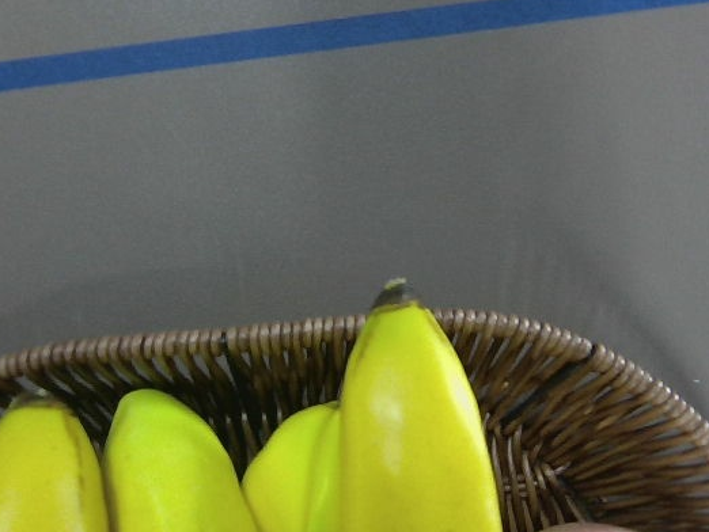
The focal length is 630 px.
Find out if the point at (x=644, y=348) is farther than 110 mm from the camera Yes
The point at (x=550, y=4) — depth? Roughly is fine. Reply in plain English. Around 221 mm.
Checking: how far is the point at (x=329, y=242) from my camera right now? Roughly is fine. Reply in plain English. Around 225 mm.
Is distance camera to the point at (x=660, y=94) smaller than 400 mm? Yes
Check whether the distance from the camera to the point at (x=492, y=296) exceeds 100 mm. Yes
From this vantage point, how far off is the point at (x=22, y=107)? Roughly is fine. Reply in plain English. 223 mm from the camera.
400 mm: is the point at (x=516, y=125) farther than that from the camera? No
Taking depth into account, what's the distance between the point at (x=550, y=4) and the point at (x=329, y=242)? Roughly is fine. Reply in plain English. The distance is about 115 mm.
